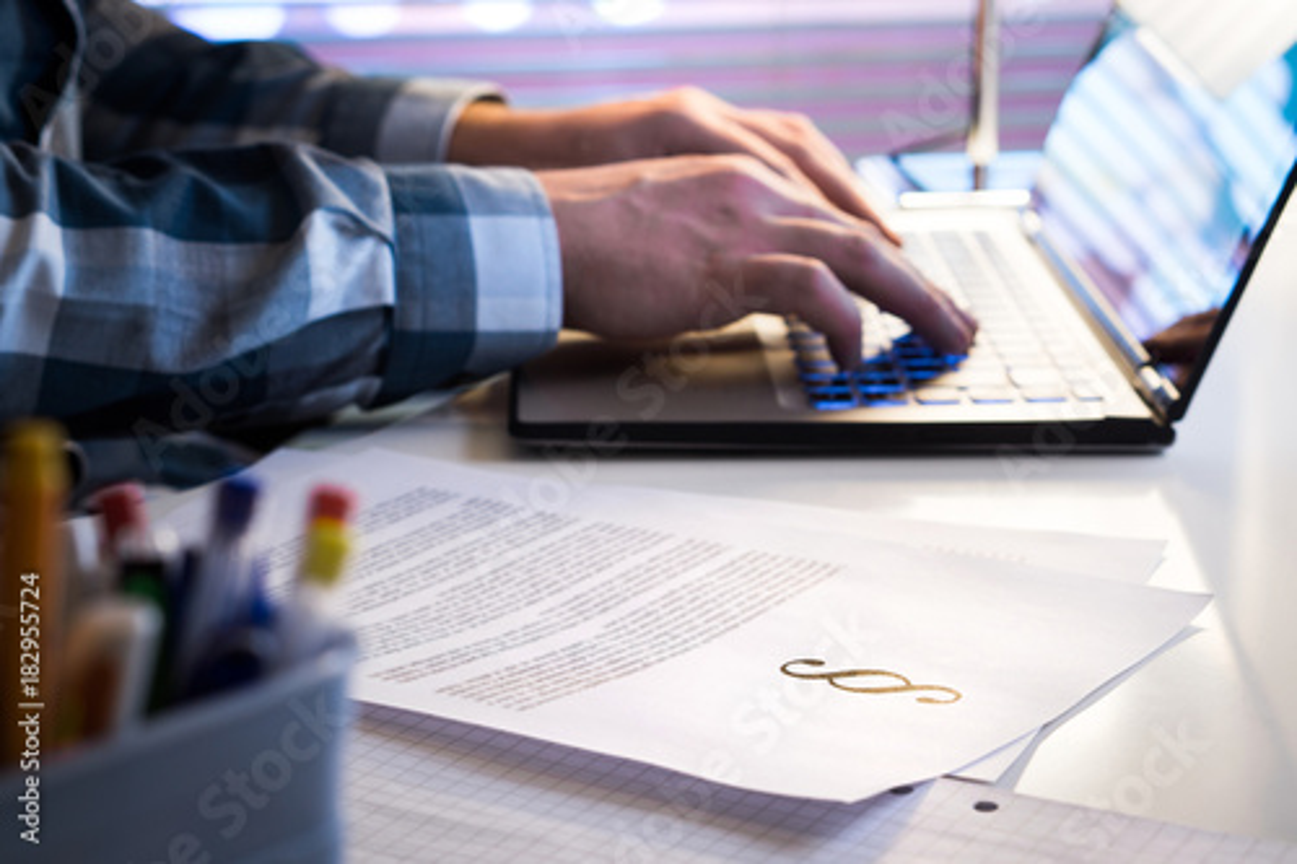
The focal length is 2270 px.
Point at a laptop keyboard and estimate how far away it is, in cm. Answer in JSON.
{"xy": [945, 377], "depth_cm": 91.1}
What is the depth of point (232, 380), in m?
0.837
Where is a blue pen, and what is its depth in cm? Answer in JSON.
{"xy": [216, 577], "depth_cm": 49.4}
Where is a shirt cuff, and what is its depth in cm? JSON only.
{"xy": [470, 276], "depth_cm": 88.3}
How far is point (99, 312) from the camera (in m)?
0.810
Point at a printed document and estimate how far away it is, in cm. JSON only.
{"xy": [712, 631], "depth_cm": 69.9}
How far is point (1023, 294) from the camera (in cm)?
102.9
